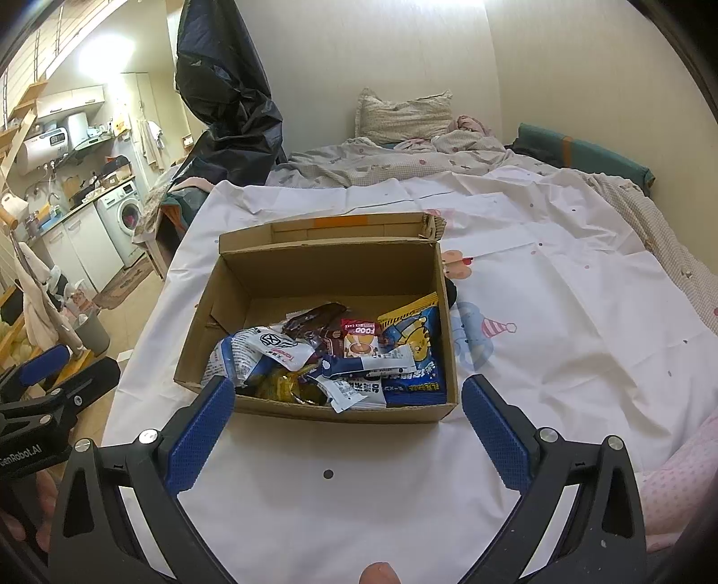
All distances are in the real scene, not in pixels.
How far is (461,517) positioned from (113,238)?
2.999 metres

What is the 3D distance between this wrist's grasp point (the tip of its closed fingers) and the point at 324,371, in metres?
0.121

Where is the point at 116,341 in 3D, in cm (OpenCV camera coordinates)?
(-144.8, 26.9, 126.4)

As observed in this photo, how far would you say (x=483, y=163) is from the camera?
882 millimetres

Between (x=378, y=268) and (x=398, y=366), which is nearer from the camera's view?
(x=398, y=366)

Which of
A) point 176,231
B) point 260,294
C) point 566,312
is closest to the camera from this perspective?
point 566,312

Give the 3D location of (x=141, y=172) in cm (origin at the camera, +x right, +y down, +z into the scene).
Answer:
(-219.3, -133.7, 210.2)

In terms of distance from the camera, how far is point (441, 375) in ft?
0.770

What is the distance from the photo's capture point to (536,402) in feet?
0.803

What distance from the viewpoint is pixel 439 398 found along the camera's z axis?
225 mm

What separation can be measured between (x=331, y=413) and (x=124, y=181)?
3105 millimetres

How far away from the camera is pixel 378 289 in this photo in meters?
0.373

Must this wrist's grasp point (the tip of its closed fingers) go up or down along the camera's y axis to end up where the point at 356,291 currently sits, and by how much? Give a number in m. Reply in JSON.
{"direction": "up", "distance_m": 0.047}

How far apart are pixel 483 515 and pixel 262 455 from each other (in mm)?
236

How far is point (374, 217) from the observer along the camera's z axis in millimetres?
470

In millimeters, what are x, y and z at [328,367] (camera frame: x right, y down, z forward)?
(-17, 63, 247)

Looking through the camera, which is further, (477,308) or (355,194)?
(355,194)

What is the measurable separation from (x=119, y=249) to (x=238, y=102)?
7.024 ft

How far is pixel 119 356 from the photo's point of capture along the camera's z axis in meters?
1.150

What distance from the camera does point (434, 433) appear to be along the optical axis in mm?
254

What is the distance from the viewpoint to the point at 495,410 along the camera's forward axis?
0.078 metres

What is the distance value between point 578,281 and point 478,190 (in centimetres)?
46.0

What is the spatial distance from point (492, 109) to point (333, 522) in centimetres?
203.0

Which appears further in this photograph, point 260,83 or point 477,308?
point 260,83

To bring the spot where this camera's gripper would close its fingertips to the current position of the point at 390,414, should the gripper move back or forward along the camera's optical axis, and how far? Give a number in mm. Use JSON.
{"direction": "forward", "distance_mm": 96}

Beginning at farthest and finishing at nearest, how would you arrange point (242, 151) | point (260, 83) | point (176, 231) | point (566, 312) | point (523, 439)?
point (260, 83), point (242, 151), point (176, 231), point (566, 312), point (523, 439)

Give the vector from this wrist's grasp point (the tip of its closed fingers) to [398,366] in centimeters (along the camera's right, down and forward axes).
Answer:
(4.6, 2.7, 12.2)
